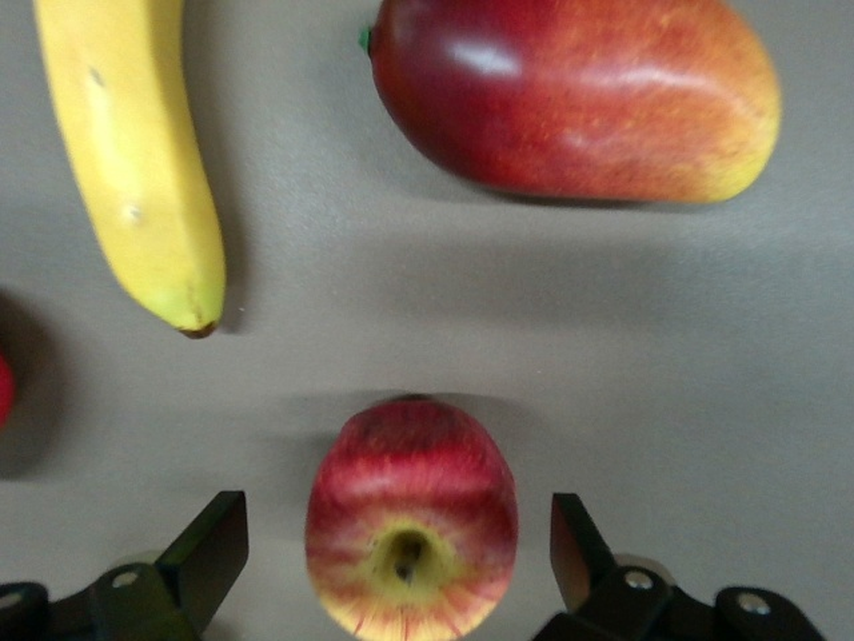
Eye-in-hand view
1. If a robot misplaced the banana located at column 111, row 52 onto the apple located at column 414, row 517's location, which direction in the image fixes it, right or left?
Left
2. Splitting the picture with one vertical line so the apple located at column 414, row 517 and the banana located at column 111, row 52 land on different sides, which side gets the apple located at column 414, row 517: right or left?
Right
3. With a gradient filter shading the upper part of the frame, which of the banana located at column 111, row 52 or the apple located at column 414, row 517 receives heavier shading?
The banana
